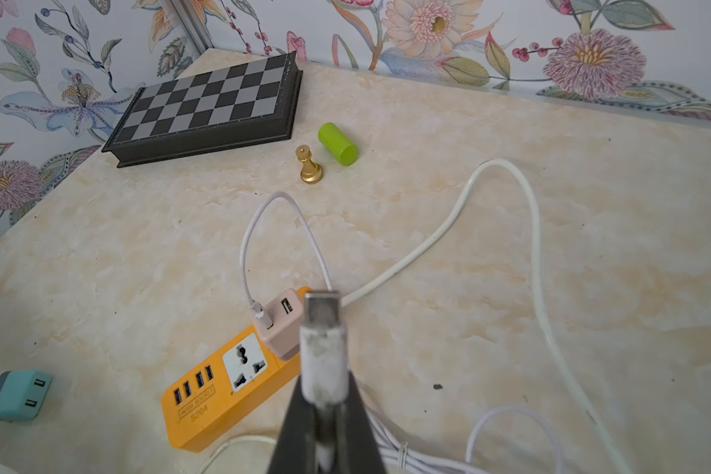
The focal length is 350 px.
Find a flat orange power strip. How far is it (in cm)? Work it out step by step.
Pixel: (224, 390)
Opposite edges: (201, 363), (243, 416)
Size in pixels = sqrt((243 - 201)**2 + (416 - 363)**2) = 68 px
Actual size ~ 5.6 cm
Depth = focal length * actual size / size in pixels = 350 * 5.6 / 68 = 28.8 cm
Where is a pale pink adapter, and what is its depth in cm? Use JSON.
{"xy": [286, 323], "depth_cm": 26.7}
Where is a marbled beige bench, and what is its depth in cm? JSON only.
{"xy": [650, 302], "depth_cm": 27.5}
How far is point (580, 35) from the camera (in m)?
0.386
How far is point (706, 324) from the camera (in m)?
0.257
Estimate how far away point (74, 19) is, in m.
0.625
